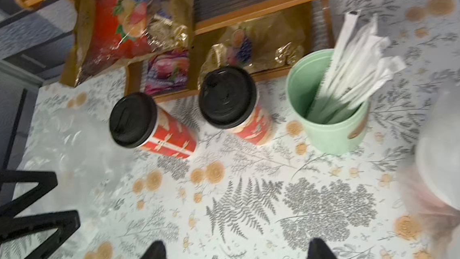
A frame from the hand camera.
A vertical line sweeps across the photo from left to right. Which does it reach last, the glossy round black lid at 228,89 or the green straw cup at 336,139?
=> The green straw cup
If you trim the photo inward from its left edge, which gets cut off first, the green straw cup at 336,139 or the glossy round black lid at 228,89?
=> The glossy round black lid
If the picture loses rows of pixels from its bottom, does the green straw cup at 336,139 outlast the glossy round black lid at 228,89?
=> No
